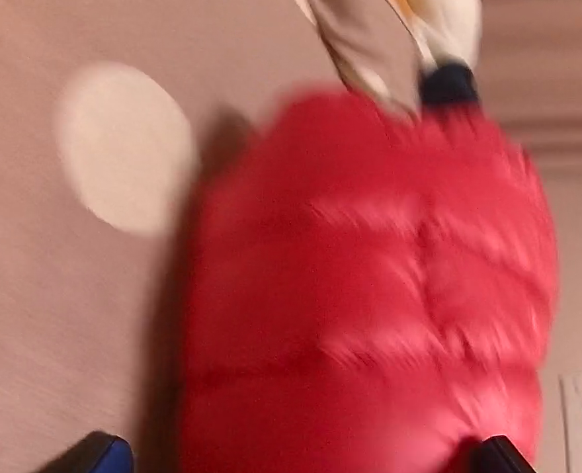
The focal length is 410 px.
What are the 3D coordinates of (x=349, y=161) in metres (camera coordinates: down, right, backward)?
(-0.025, 0.019, -0.133)

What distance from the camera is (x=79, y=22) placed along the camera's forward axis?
11.0 cm

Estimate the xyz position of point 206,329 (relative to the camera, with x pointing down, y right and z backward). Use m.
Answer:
(0.028, -0.026, -0.121)

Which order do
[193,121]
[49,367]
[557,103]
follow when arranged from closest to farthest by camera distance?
[49,367] < [193,121] < [557,103]

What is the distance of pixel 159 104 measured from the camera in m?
0.150

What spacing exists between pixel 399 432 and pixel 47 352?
9.1 centimetres

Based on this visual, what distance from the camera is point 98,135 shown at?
0.386 feet

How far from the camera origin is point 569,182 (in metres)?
1.332

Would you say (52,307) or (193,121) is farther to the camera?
(193,121)

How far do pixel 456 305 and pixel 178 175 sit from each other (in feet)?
0.364

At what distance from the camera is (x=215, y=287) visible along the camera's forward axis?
127mm

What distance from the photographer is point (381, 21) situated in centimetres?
38.4

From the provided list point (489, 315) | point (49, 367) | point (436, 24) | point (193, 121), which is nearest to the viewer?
point (49, 367)

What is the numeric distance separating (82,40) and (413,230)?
12.4 cm

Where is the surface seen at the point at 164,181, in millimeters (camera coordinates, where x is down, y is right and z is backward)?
(-22, -47, -147)

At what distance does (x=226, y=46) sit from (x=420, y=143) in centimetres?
12.6

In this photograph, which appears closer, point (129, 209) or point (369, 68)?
point (129, 209)

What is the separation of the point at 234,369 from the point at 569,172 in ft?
5.575

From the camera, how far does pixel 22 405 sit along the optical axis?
0.252 ft

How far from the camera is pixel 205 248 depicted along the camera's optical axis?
141 millimetres

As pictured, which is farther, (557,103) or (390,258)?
(557,103)

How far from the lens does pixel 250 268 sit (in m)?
0.122

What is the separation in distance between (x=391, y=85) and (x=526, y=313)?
0.389 metres
